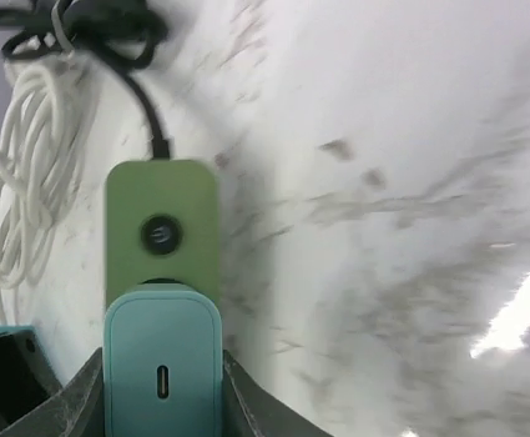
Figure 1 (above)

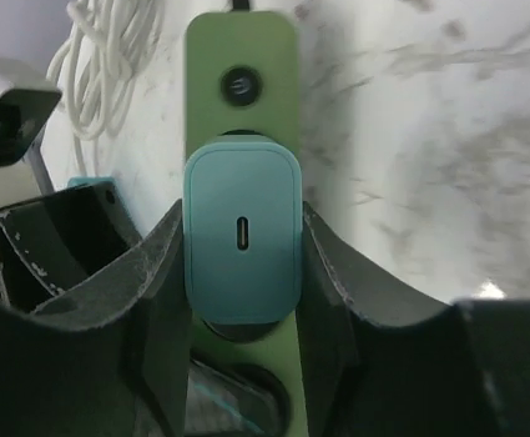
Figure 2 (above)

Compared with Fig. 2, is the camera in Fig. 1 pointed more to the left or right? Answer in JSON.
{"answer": "right"}
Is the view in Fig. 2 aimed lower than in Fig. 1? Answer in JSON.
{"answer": "yes"}
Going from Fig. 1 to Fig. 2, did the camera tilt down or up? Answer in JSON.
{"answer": "down"}
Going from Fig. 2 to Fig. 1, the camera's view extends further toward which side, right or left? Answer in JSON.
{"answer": "right"}
